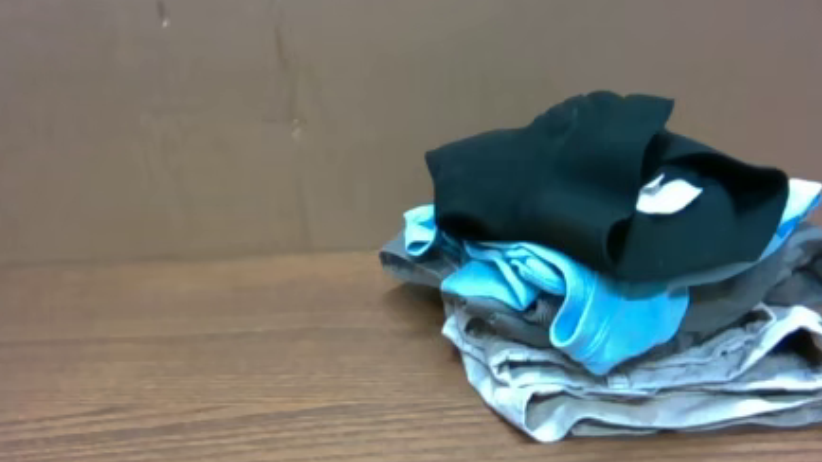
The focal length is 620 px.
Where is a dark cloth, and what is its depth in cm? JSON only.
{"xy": [540, 182], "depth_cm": 37.9}
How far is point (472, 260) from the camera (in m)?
0.405
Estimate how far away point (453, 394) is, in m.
0.409
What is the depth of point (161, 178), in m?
0.611
